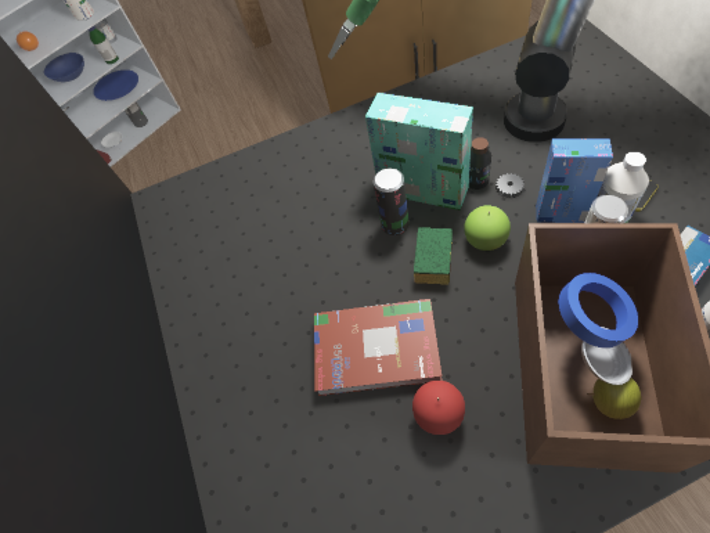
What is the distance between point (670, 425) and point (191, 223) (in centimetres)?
91.2

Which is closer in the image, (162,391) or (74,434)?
(74,434)

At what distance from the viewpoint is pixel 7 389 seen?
456 millimetres

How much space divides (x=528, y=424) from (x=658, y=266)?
0.303m

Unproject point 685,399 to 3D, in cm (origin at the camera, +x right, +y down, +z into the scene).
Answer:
(42.9, 17.2, 61.1)

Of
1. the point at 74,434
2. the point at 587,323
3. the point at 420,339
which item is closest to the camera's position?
the point at 74,434

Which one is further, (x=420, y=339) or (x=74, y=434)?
(x=420, y=339)

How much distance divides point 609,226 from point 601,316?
179 millimetres

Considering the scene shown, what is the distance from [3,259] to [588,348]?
730mm

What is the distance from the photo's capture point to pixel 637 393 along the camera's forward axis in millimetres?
653

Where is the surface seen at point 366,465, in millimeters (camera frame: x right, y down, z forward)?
(17, 295, 723)

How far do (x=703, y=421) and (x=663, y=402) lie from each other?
112 millimetres

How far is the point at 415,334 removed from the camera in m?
0.792

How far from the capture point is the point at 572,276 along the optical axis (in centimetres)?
79.0

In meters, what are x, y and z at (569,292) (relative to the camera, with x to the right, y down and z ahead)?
(0.301, 0.036, 0.672)

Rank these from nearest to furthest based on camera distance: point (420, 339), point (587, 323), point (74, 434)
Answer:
point (74, 434), point (587, 323), point (420, 339)

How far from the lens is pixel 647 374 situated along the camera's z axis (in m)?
0.720

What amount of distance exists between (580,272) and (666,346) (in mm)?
167

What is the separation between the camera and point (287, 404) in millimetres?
792

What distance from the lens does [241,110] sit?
2.304 metres

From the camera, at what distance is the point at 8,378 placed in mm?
464

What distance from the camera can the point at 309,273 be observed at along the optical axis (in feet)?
3.015
